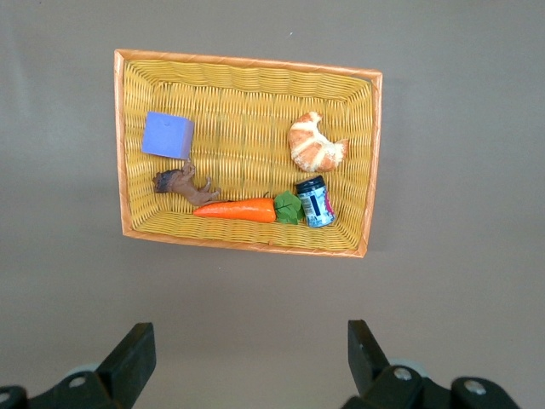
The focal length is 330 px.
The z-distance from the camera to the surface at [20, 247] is 59 cm.
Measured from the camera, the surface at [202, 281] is 60 cm away.
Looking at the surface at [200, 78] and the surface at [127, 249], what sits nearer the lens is the surface at [200, 78].
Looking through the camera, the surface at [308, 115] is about 52 cm away.
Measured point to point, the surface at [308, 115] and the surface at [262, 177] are 13 cm apart.
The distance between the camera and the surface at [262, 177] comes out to 56 cm.
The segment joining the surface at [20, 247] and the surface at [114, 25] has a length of 42 cm.
